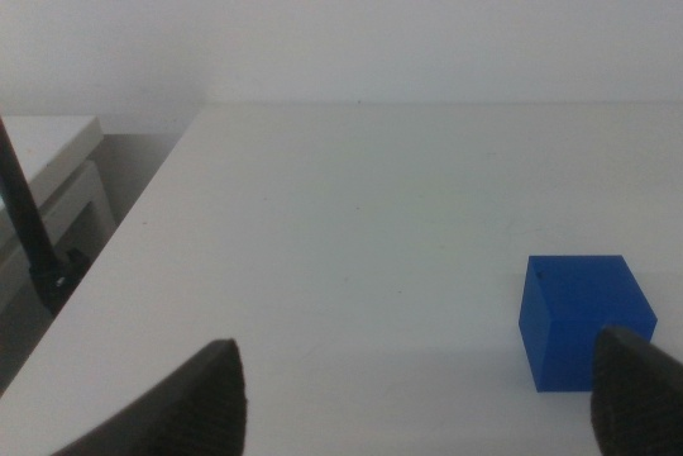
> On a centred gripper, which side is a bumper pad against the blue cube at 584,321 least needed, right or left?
left
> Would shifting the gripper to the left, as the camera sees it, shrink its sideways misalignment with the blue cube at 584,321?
no
